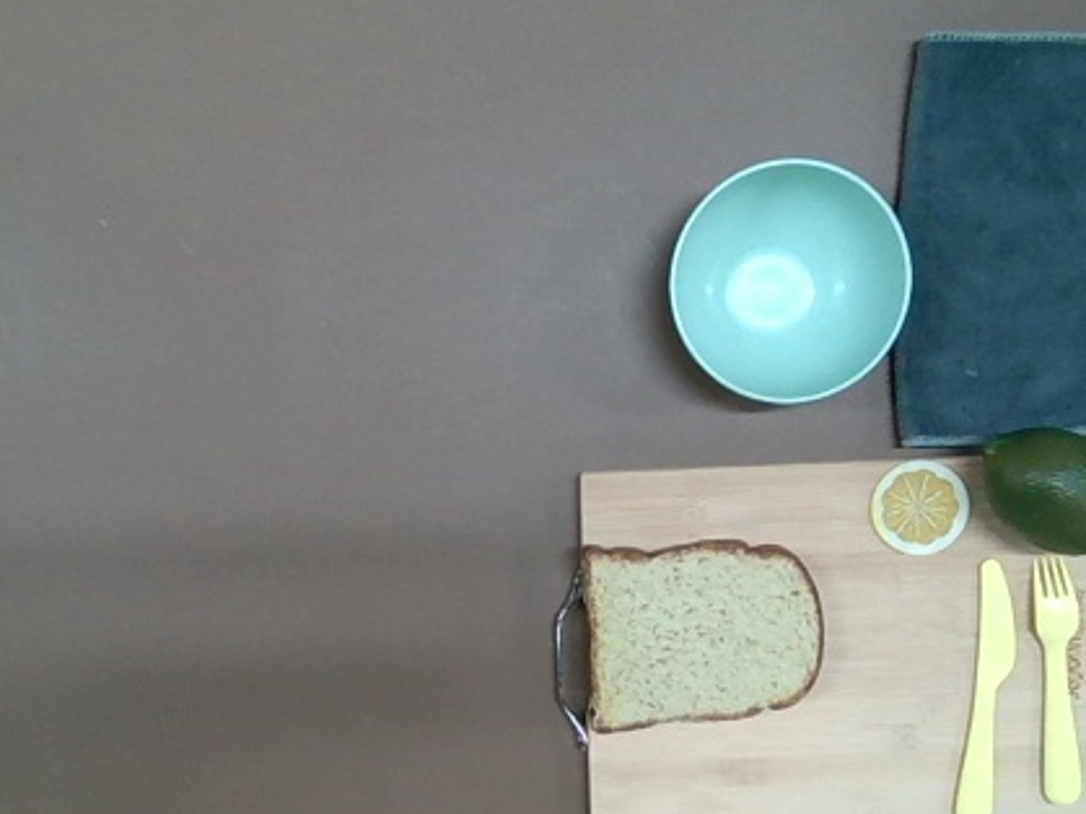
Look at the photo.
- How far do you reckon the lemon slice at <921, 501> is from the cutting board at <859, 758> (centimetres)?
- 16.6 centimetres
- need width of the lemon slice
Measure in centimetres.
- 5.8 centimetres
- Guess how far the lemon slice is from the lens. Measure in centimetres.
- 60.6 centimetres
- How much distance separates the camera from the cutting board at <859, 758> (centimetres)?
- 63.0 centimetres
